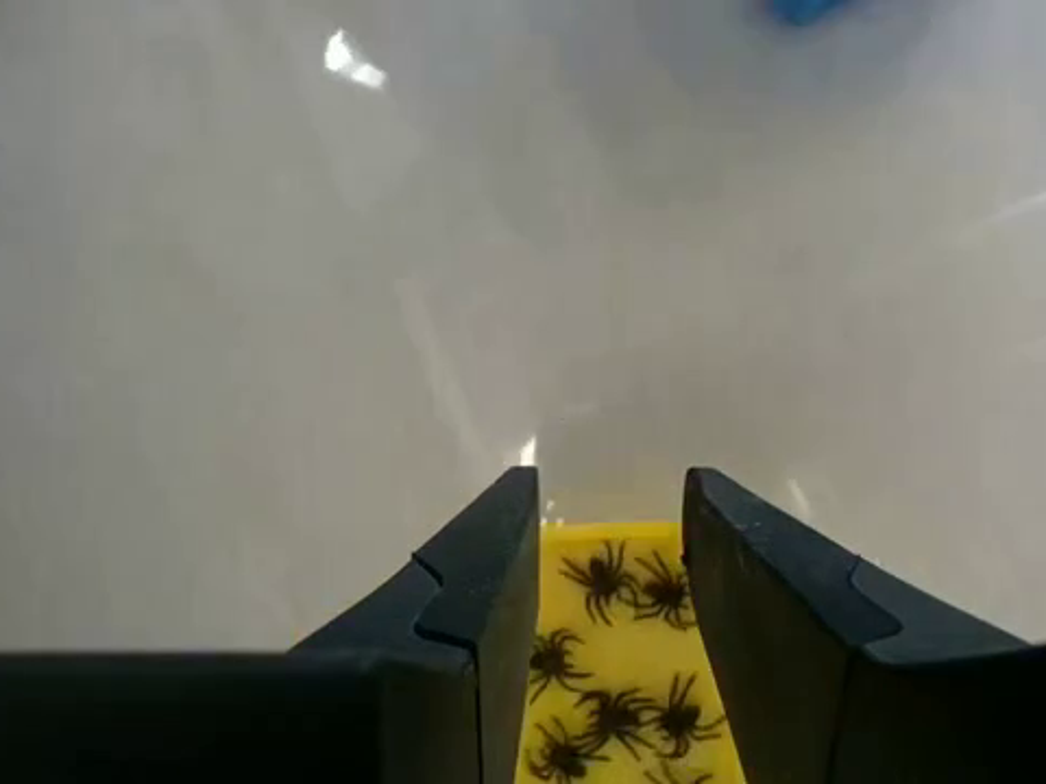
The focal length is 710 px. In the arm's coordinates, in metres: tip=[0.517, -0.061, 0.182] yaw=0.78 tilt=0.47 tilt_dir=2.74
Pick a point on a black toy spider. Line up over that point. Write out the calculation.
Black toy spider: at (678, 717)
Going straight down, the gripper lands at: (670, 469)
Gap right in the picture: about 0.003 m
Gap up in the picture: about -0.097 m
Picture right, in the arm's axes = (cos(yaw), sin(yaw)) = (cos(0.78), sin(0.78)) = (0.711, 0.703)
Picture up, in the arm's axes = (-sin(yaw), cos(yaw)) = (-0.703, 0.711)
Move = gap right * picture right + gap up * picture up = 0.003 * (0.711, 0.703) + (-0.097) * (-0.703, 0.711) = (0.070, -0.067) m
Target = tip + move = (0.517, -0.061) + (0.070, -0.067) = (0.587, -0.128) m
Length of the move = sqrt(0.070^2 + (-0.067)^2) = 0.097 m
Already lined up (within 0.02 m)? 0.097 >= 0.02, so no
